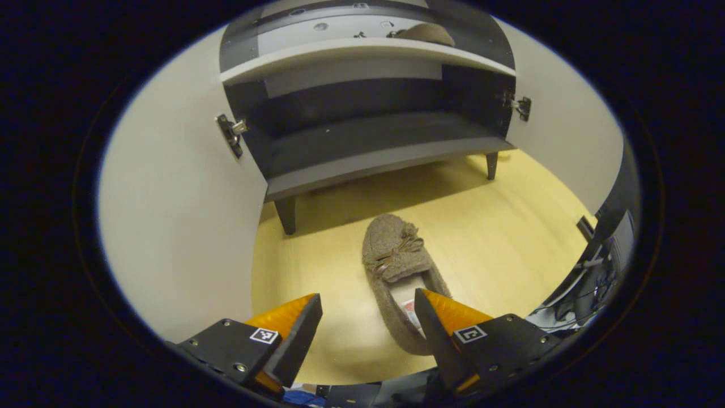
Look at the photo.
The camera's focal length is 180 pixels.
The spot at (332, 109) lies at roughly 313mm from the camera.
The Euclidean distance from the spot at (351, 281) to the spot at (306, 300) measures 134mm.
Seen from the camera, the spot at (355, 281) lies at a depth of 247mm.
